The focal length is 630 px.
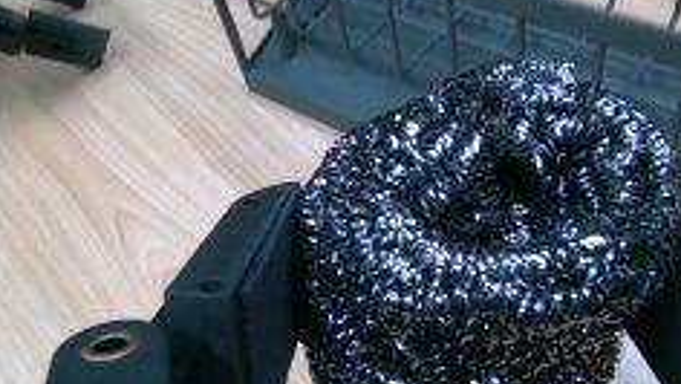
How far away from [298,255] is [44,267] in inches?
8.98

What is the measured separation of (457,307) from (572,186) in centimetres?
2.5

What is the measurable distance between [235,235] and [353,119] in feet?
0.685

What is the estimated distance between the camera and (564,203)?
82 mm

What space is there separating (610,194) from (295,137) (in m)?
0.238

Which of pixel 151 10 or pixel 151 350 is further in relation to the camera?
pixel 151 10

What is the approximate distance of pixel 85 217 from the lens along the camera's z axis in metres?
0.302

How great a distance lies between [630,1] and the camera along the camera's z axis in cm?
32.6

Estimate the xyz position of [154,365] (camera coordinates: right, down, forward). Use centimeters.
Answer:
(-1.8, 1.7, 6.5)

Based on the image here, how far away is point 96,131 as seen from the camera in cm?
34.0

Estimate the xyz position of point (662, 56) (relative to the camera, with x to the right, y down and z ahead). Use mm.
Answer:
(87, -37, 161)

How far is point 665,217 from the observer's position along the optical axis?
0.076m

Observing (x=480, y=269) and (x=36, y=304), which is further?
(x=36, y=304)

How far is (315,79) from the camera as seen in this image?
1.005 feet

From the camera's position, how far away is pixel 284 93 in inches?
12.34

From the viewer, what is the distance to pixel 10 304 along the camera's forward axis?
0.912 feet

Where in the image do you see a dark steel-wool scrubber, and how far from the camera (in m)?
(489, 258), 0.073 m

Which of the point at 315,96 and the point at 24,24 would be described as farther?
the point at 24,24
